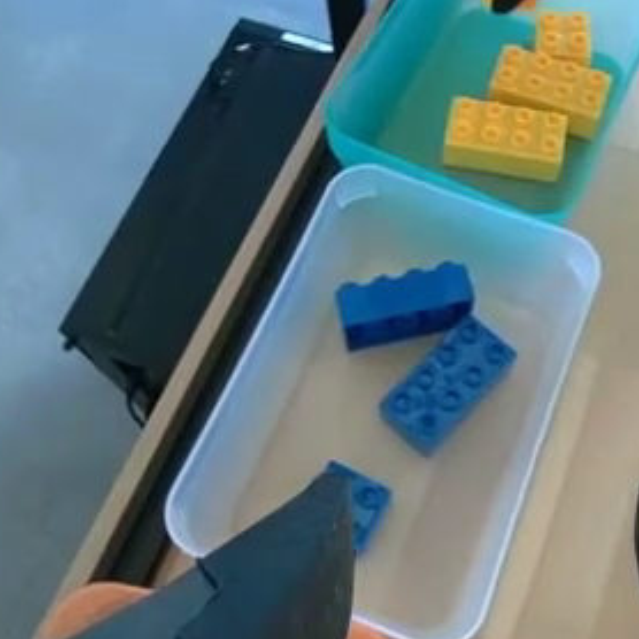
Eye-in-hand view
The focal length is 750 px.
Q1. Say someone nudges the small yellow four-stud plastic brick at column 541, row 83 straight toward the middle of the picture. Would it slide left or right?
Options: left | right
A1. left

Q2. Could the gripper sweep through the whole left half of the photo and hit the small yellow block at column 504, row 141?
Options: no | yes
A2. no

